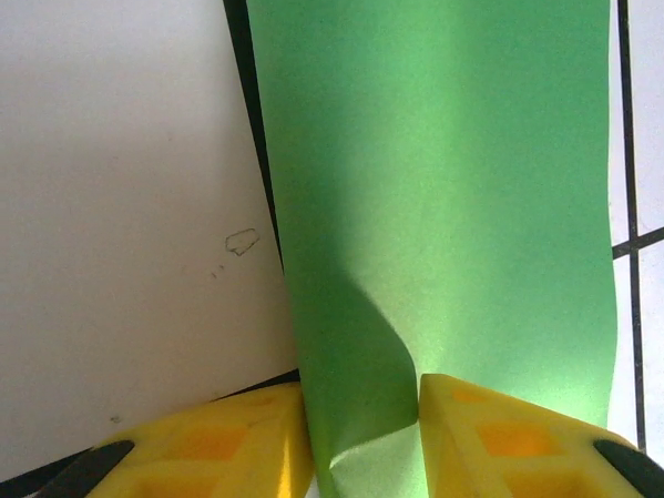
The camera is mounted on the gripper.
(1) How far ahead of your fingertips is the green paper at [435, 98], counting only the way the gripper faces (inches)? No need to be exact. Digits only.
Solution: 1
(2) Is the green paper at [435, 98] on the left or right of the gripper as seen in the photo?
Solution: right
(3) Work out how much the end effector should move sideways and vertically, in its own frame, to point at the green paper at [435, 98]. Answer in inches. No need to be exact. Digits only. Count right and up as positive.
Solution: (1, 2)
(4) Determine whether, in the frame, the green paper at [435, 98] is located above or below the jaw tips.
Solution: above
